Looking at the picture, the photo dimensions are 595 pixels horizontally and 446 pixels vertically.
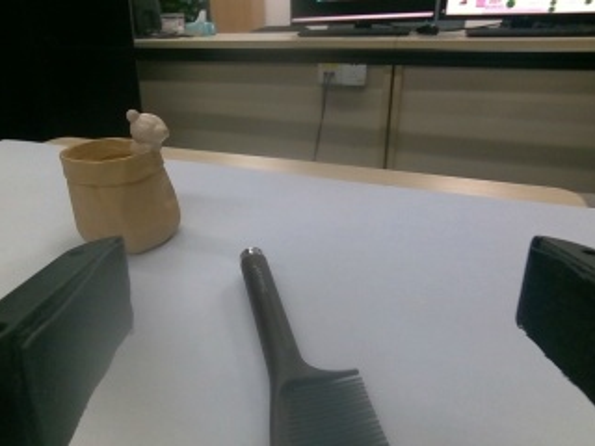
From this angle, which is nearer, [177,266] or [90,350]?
[90,350]

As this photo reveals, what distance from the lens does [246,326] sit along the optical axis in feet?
0.803

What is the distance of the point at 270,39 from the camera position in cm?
145.1

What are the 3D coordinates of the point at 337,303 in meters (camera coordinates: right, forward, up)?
(0.026, 0.262, -0.052)

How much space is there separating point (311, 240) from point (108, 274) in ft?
0.843

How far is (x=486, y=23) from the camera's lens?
1545mm

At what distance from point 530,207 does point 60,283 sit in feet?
1.324

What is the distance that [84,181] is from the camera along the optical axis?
29.3 cm

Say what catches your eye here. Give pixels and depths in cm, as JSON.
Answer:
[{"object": "comb", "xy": [302, 370], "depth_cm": 20.0}]

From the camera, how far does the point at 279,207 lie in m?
0.392

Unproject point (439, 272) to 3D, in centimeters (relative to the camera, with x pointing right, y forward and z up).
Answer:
(10.1, 29.0, -3.5)

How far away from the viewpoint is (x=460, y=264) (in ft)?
0.974

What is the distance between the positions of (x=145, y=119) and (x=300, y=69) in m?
1.310

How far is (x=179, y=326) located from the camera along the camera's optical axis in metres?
0.246

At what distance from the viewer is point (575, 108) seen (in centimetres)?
127.2

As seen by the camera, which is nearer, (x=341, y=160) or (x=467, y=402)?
(x=467, y=402)

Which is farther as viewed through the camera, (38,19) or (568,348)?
(38,19)

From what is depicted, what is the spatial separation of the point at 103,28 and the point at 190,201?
1157 mm
